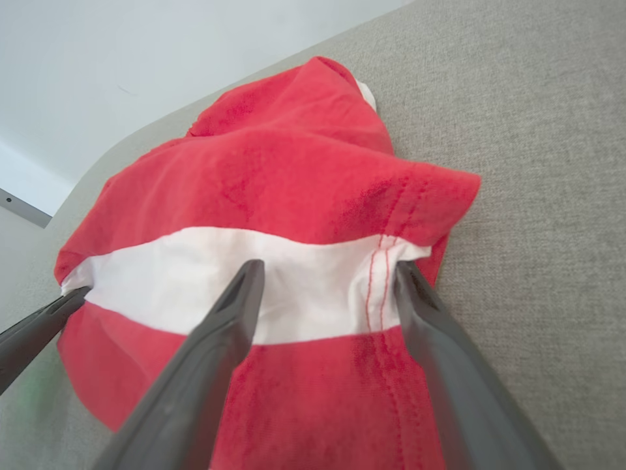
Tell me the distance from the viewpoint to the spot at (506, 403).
The camera is 5.6 centimetres from the spot at (506, 403).

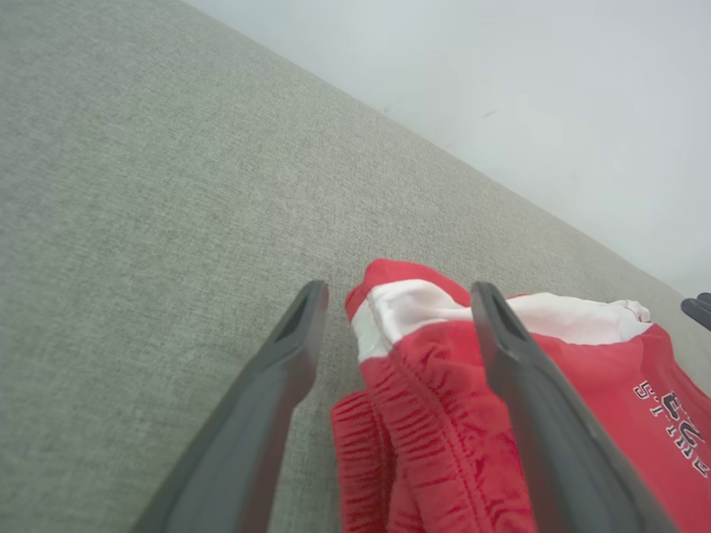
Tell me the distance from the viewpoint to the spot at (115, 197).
The camera is 14.7 centimetres from the spot at (115, 197).

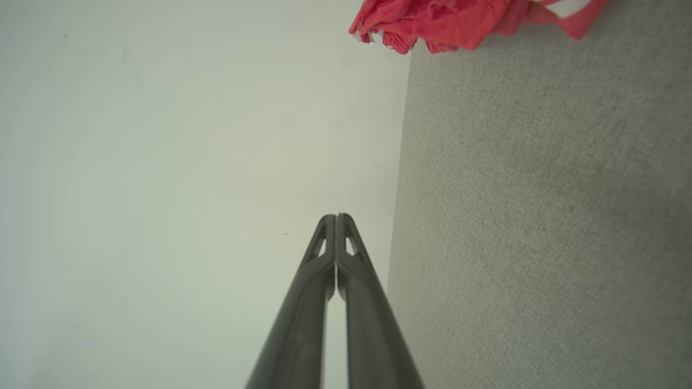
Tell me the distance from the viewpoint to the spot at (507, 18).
The camera is 11.8 centimetres from the spot at (507, 18).

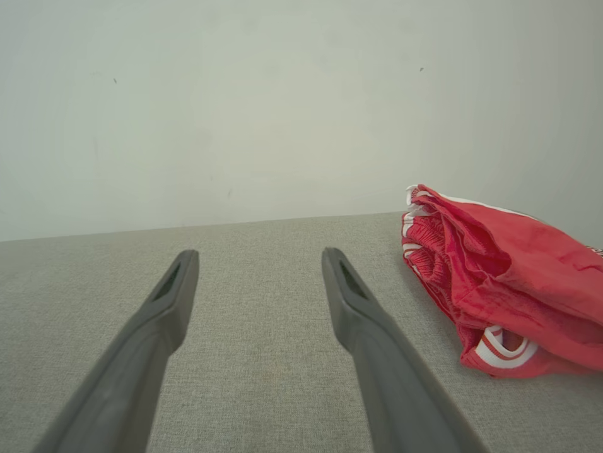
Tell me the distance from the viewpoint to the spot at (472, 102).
The camera is 63.1 centimetres from the spot at (472, 102).

